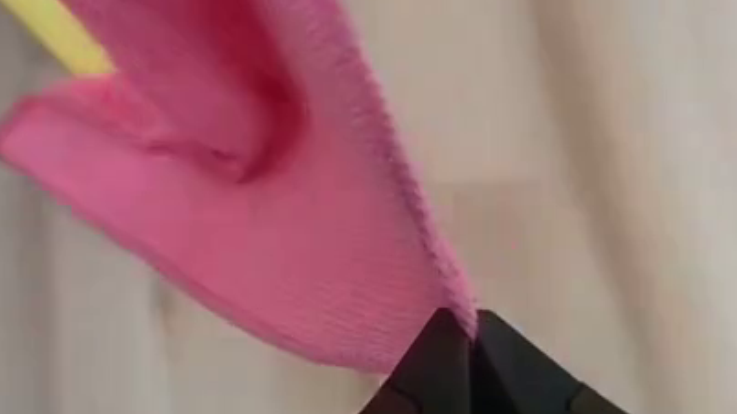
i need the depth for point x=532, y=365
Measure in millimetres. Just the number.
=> 79
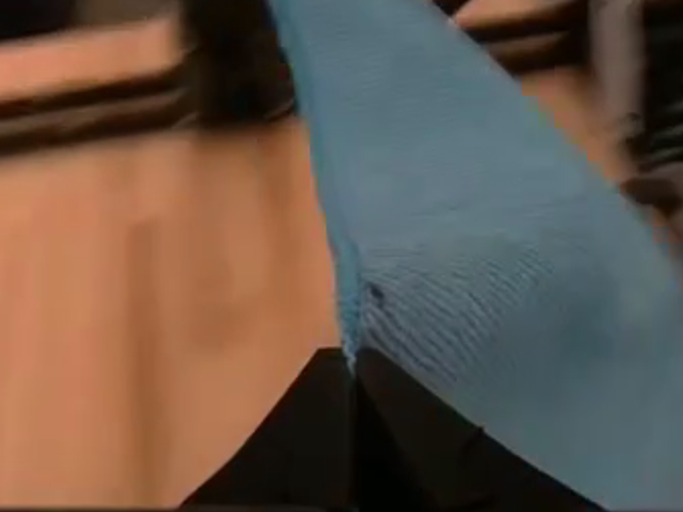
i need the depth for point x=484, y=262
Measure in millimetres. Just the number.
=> 134
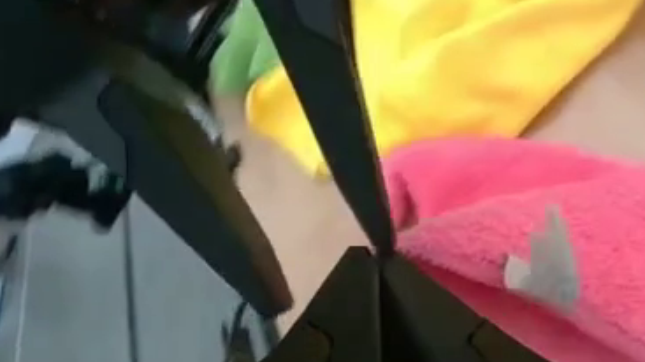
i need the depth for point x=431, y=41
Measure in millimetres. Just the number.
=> 369
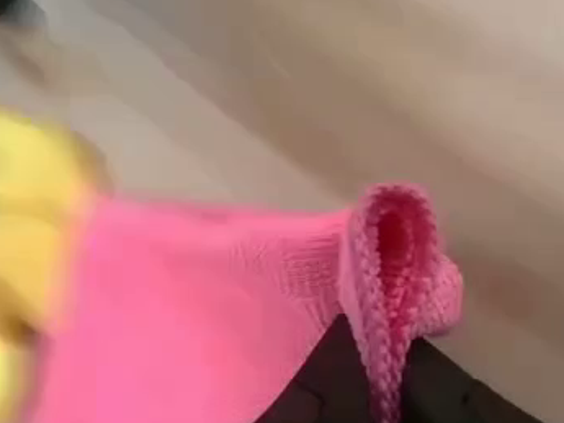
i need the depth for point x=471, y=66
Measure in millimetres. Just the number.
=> 127
